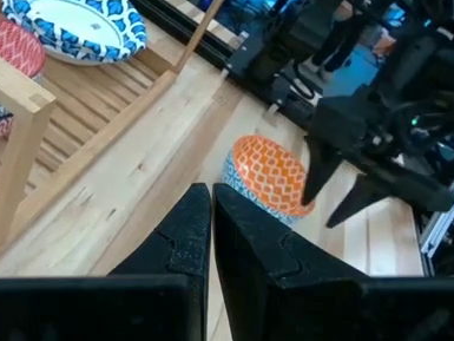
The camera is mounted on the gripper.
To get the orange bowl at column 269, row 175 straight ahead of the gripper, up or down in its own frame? For pointing at the orange bowl at column 269, row 175, the required vertical shift in the gripper's own frame is down.
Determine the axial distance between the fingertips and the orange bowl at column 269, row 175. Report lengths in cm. The forward offset of the orange bowl at column 269, row 175 from the gripper's fingertips along the tool axis is 33 centimetres.
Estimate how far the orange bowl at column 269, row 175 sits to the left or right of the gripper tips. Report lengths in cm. Measured sideways from the fingers, the position of the orange bowl at column 269, row 175 is 10 centimetres to the right.
